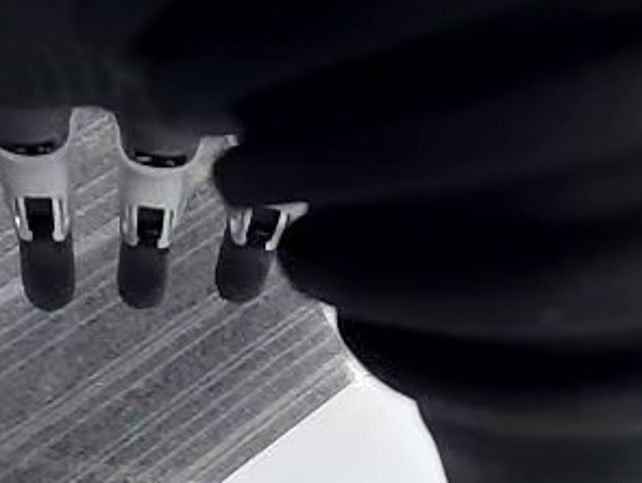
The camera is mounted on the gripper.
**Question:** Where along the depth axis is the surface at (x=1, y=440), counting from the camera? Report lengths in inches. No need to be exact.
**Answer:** I'd say 20 inches.

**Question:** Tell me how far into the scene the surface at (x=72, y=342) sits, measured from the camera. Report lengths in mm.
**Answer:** Estimated at 547 millimetres.

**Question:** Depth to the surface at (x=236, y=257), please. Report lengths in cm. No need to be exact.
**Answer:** The depth is 18 centimetres.

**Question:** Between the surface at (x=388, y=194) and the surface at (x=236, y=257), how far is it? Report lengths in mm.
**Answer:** Close to 116 millimetres.

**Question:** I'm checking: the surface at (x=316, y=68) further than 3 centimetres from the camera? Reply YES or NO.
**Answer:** YES

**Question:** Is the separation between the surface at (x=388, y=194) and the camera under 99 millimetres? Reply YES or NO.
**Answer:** YES

